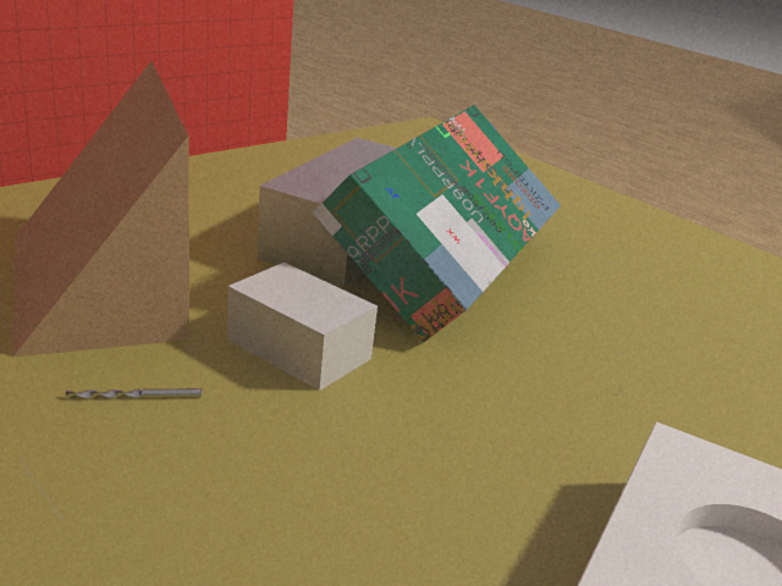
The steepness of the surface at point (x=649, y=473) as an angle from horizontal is 0°.
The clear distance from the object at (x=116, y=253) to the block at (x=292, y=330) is 2 centimeters.
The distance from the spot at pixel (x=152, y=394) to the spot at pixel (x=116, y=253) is 7 centimeters.
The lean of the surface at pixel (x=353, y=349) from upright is 0°.
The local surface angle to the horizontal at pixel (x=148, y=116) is 53°.
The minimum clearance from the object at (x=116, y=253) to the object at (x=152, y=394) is 4 centimeters.
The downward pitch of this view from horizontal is 28°.
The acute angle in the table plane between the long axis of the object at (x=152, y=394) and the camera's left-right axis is 10°.
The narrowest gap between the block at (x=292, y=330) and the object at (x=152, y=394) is 4 centimeters.
